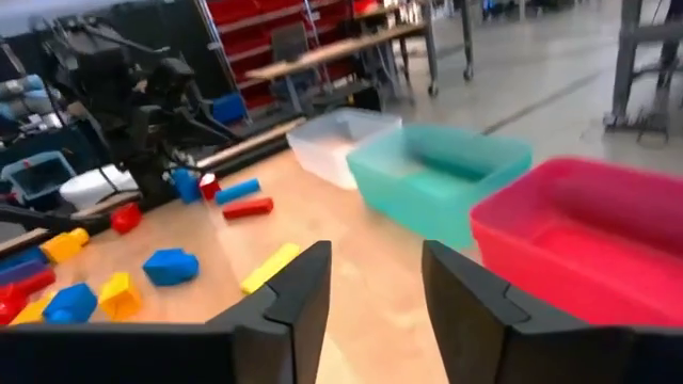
(1) In this wrist-cam shot, should you move up or down to point straight at the blue rounded block seen at column 172, row 266?
Solution: down
(2) you're the gripper. is the red block seen at column 238, row 209 less than 290 mm from your fingertips?
Solution: No
(3) can u tell if the blue rounded block seen at column 172, row 266 is left or right of gripper
Solution: left
